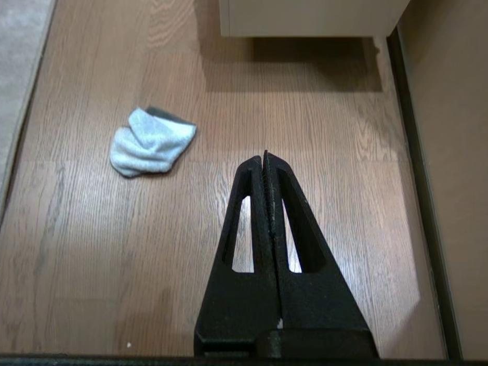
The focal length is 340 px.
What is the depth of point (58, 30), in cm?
88.7
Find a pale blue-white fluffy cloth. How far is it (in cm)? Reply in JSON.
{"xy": [150, 143], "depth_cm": 72.0}
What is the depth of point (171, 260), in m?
0.681
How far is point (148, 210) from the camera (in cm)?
71.8
